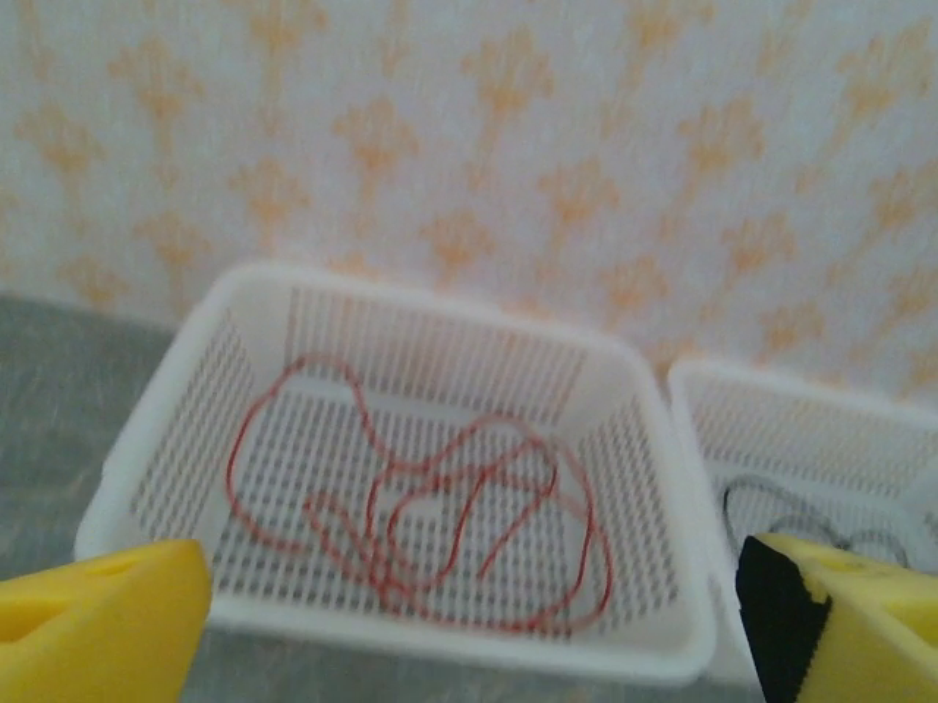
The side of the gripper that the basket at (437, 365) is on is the left.
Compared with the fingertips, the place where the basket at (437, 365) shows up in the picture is higher.
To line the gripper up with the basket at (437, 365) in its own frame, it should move 2.8 centimetres left and 15.4 centimetres down.
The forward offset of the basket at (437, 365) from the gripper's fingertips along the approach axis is 37.3 centimetres.
